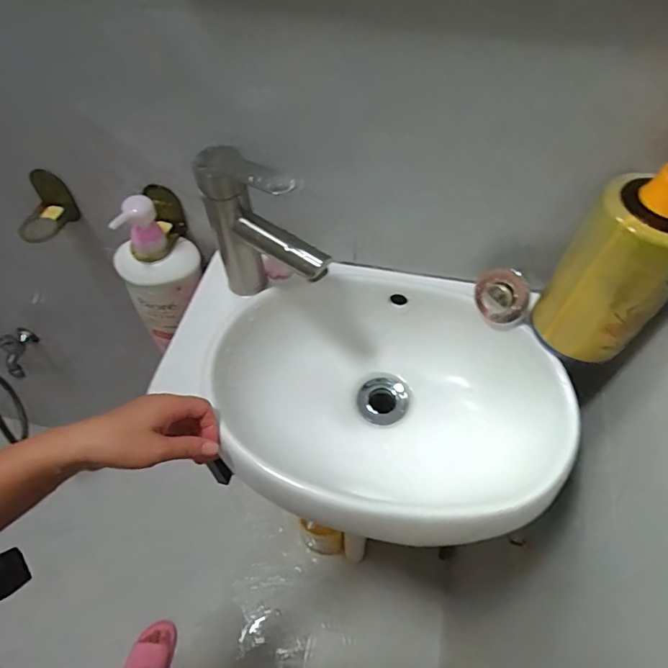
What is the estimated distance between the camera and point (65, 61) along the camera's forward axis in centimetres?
38.2

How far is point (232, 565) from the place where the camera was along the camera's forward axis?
4.048ft

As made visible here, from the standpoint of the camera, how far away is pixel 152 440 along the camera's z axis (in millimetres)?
378

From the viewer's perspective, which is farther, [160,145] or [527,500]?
[160,145]

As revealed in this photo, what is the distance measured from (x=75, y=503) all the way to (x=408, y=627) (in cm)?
90.6

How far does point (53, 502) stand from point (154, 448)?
111.7 centimetres

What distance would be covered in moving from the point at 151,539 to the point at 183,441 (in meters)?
1.024

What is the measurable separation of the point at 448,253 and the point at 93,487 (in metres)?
1.173

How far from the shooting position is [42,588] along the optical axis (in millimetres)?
1170

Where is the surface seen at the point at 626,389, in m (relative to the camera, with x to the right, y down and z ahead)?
(0.291, 0.055, 0.470)

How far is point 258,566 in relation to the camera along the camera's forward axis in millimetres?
1231

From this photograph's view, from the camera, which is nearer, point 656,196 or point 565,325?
point 656,196

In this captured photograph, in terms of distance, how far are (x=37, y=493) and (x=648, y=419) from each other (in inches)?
20.22

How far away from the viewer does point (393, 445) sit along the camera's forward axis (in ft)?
1.753

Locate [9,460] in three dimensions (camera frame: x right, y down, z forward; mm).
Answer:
(-239, 93, 348)

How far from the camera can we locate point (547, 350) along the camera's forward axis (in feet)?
1.576

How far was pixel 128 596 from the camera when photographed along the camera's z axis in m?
1.196

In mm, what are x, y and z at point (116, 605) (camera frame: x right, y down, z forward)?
(-544, 679, 1183)

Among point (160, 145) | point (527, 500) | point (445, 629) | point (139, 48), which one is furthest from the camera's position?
point (445, 629)

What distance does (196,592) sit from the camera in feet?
3.954

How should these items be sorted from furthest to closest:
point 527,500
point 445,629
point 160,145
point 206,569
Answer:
1. point 206,569
2. point 445,629
3. point 160,145
4. point 527,500

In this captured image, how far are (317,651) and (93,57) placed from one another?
123.6 cm

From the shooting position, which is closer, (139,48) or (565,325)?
(139,48)
